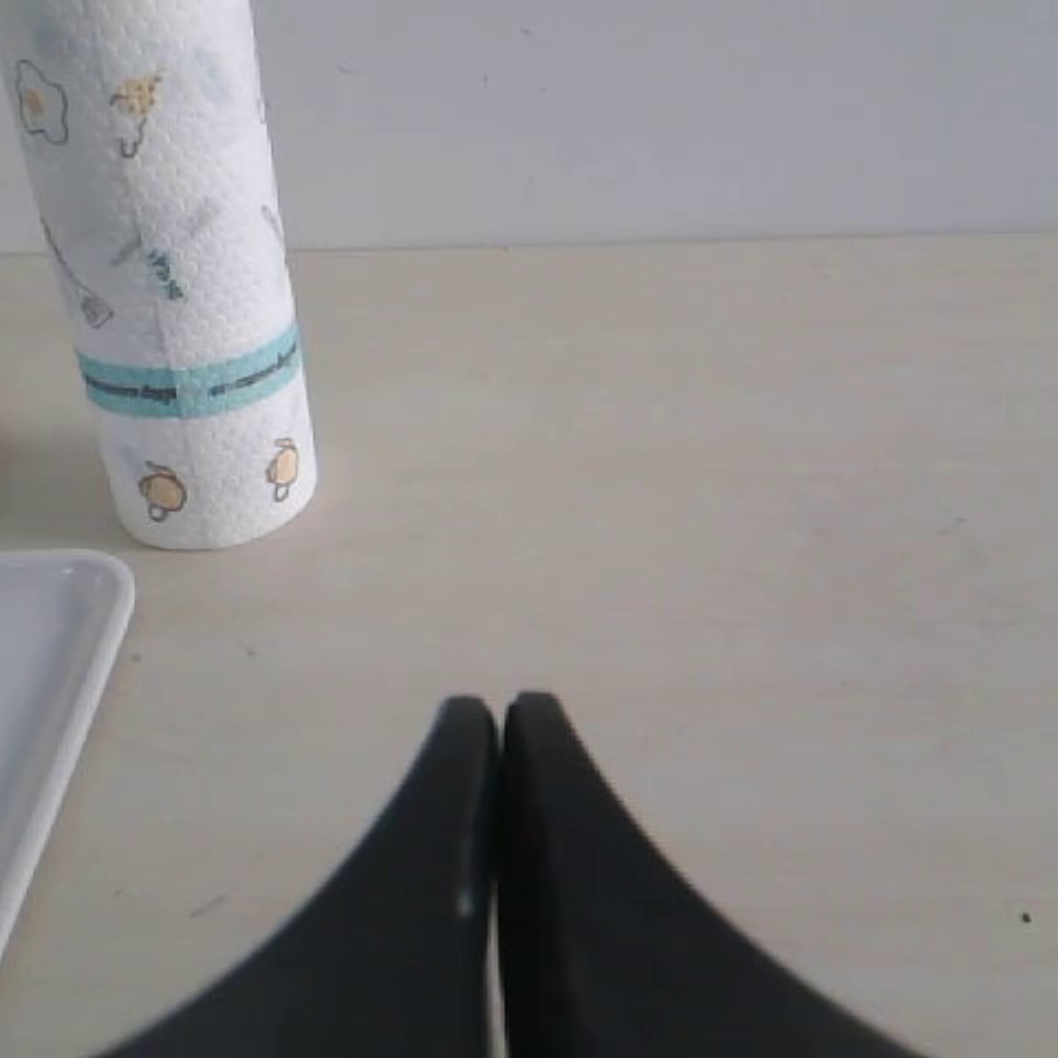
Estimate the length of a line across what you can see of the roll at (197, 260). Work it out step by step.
True size ~ 7.6 cm
Endpoints: (60, 281), (284, 247)
Apparent size = sqrt((284 - 60)**2 + (281 - 247)**2) = 227 px
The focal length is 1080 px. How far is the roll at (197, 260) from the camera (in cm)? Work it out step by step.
Distance from the camera = focal length * true size / apparent size = 1080 * 7.6 / 227 = 36.2 cm
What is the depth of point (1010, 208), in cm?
64.2
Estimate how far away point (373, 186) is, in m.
0.638
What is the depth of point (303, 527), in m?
0.439
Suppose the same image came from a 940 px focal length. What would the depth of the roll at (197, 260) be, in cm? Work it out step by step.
Distance from the camera = focal length * true size / apparent size = 940 * 7.6 / 227 = 31.5 cm
